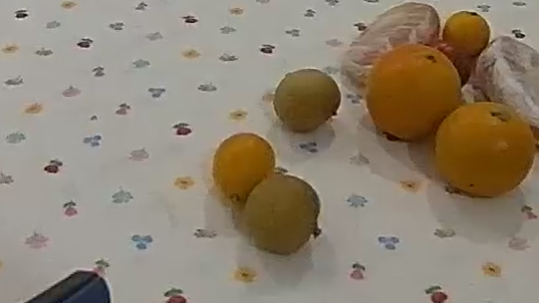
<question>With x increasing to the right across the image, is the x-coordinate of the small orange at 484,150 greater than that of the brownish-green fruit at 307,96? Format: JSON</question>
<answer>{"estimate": "yes"}</answer>
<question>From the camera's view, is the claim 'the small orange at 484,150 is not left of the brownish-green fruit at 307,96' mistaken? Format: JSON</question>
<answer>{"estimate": "no"}</answer>
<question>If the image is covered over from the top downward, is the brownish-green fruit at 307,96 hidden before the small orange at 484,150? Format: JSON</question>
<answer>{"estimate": "yes"}</answer>
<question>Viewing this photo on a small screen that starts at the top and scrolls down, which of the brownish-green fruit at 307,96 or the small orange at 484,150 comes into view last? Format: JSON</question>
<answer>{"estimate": "the small orange"}</answer>
